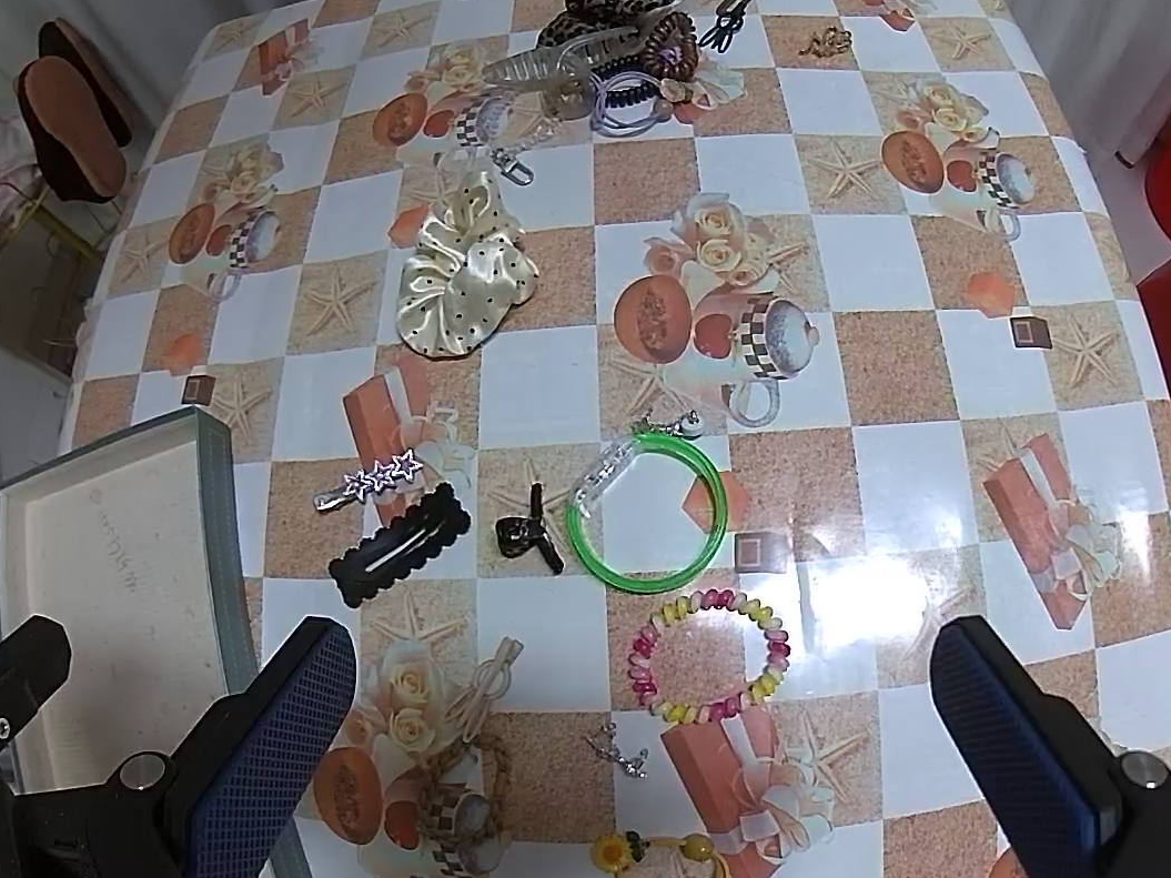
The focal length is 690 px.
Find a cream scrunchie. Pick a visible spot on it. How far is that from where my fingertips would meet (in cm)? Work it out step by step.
Where the fingertips would meet: at (645, 618), depth ≈ 12.9 cm
Cream scrunchie: at (464, 275), depth ≈ 33.7 cm
Forward = object depth − fingertip depth = 33.7 − 12.9 = 20.8 cm
Right of the fingertips ≈ -9.1 cm
Down from the fingertips ≈ -11.6 cm
Total distance = √(forward² + right² + down²) = √(20.8² + (-9.1)² + (-11.6)²) = 25.5 cm
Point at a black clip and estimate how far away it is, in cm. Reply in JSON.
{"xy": [728, 16], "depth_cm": 43.7}
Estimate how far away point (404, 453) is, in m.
0.345
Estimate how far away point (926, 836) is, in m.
0.268
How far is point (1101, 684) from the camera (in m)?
0.280
